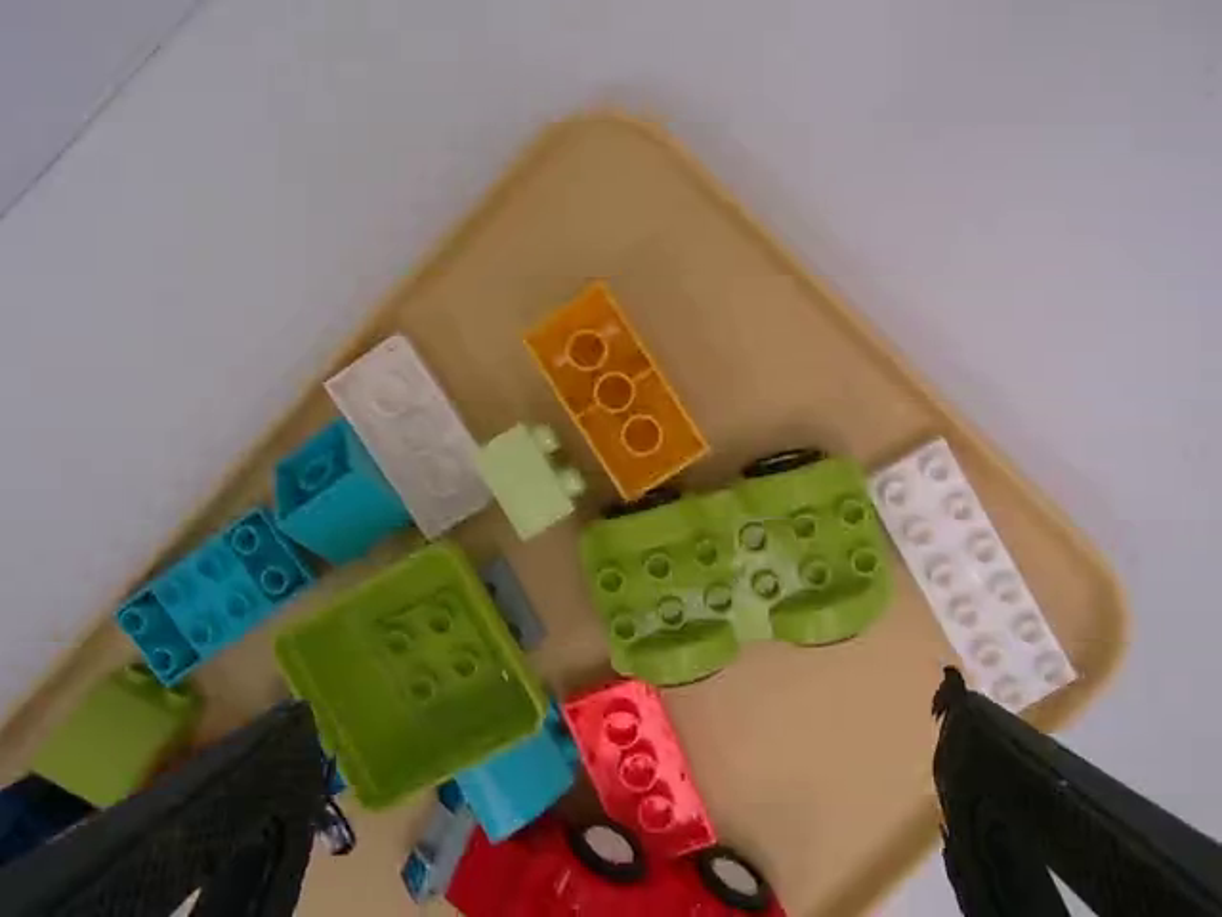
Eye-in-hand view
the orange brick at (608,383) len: 0.064 m
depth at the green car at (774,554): 0.240 m
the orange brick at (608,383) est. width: 0.032 m
